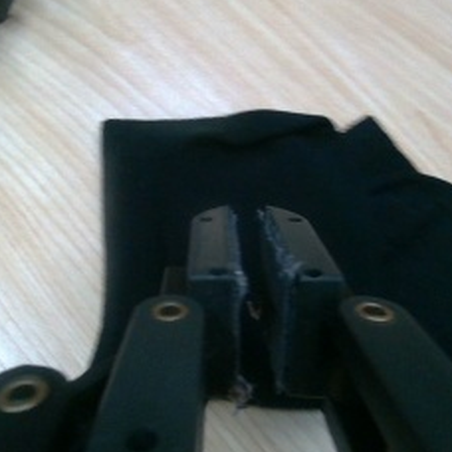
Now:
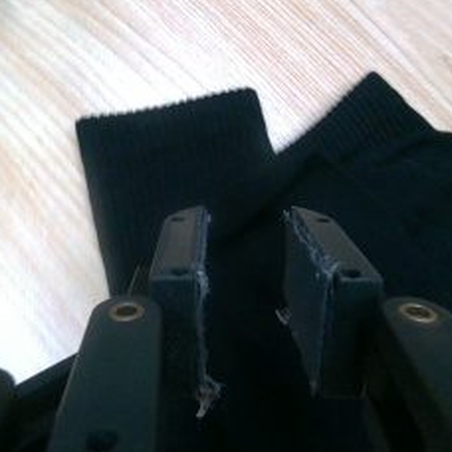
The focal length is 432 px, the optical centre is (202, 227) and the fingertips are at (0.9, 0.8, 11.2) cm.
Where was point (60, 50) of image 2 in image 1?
[65, 104]
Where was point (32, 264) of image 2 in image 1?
[36, 309]
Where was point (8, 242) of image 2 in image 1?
[13, 288]
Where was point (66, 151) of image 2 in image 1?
[68, 198]
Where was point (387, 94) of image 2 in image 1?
[377, 137]
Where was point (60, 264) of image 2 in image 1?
[62, 309]
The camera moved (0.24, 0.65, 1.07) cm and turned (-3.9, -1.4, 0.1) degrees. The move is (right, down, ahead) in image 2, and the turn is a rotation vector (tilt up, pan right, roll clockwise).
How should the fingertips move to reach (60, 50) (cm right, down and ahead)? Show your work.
Same point in image 1: (65, 104)
Lens distortion: small
With the camera's turn undone = (65, 104) rotated by (3.9, 1.4, -0.1) degrees = (73, 73)
Parallax in y = 73 - 50 = 23 px
Pixels from centre = 73 - 227 = -154 px
Depth = (focal length * move down - pixels from centre * move ahead) / parallax = (432 * 0.65 - (-154) * 1.07) / 23 = (280.8 - (-164.78)) / 23 = 445.58 / 23 = 19.4 cm
Right of the camera = (x - centre x) * depth / focal length = (60 - 202) * 19.4 / 432 = -6.4 cm
Down from the camera = (y - centre y) * depth / focal length = (50 - 227) * 19.4 / 432 = -7.9 cm
Offset = (right, down, depth) - fingertips = (-6.4, -7.9, 19.4) - (0.9, 0.8, 11.2) = (-7.3, -8.7, 8.2) cm
Between the fingers? no
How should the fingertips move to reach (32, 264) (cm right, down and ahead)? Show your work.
Same point in image 1: (36, 309)
Lens distortion: small
With the camera's turn undone = (36, 309) rotated by (3.9, 1.4, -0.1) degrees = (50, 279)
Parallax in x = 50 - 32 = 18 px
Pixels from centre = 50 - 202 = -152 px
Depth = (focal length * move right - pixels from centre * move ahead) / parallax = (432 * 0.24 - (-152) * 1.07) / 18 = (103.68 - (-162.64)) / 18 = 266.32 / 18 = 14.8 cm
Right of the camera = (x - centre x) * depth / focal length = (32 - 202) * 14.8 / 432 = -5.8 cm
Down from the camera = (y - centre y) * depth / focal length = (264 - 227) * 14.8 / 432 = 1.3 cm
Offset = (right, down, depth) - fingertips = (-5.8, 1.3, 14.8) - (0.9, 0.8, 11.2) = (-6.7, 0.5, 3.6) cm
Between the fingers? no
